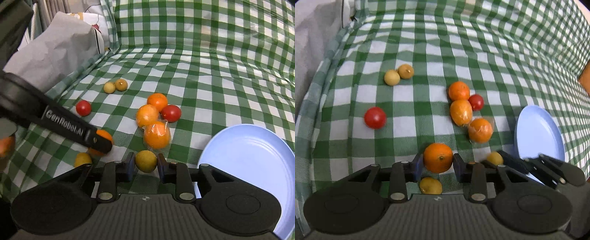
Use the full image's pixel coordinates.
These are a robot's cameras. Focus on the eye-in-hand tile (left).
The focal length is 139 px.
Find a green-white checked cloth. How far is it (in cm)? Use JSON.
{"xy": [212, 83], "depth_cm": 28.7}
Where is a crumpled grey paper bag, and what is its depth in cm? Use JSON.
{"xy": [55, 52], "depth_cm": 26.9}
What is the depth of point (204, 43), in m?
0.39
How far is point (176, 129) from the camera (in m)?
0.22
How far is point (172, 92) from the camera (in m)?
0.28
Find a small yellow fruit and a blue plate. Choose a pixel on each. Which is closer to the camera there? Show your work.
Small yellow fruit: at (146, 161), depth ≈ 12.6 cm
Blue plate: at (258, 151), depth ≈ 16.2 cm
Compare the depths: 12.6 < 16.2
Closer to the camera: small yellow fruit
